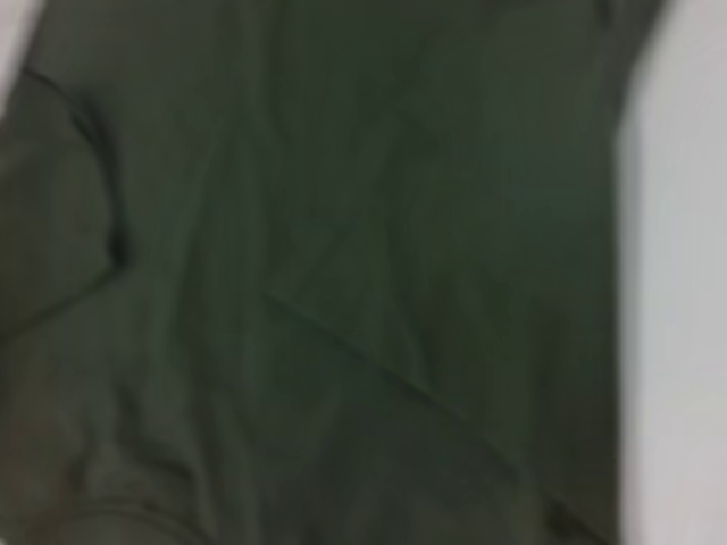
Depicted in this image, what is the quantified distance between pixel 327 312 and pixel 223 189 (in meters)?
0.122

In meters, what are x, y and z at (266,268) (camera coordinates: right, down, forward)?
(-0.057, -0.003, 0.376)

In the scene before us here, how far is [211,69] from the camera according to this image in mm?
460

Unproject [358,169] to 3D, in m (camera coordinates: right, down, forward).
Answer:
(-0.007, -0.056, 0.367)

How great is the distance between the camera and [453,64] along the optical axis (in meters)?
0.359

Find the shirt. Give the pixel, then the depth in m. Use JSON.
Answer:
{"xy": [341, 249], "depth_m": 0.354}

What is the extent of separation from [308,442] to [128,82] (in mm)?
314

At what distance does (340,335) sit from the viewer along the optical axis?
0.337 metres

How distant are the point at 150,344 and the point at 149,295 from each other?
0.105ft

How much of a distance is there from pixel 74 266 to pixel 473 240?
279mm

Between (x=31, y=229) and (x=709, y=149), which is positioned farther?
(x=31, y=229)

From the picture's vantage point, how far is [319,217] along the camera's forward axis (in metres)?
0.370

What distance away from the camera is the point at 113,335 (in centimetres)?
41.8

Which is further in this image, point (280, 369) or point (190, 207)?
point (190, 207)

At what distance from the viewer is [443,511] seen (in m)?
0.286

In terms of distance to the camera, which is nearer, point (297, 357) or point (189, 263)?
point (297, 357)

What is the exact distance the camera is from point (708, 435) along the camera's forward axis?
0.819 ft

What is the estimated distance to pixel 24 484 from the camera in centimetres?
41.3
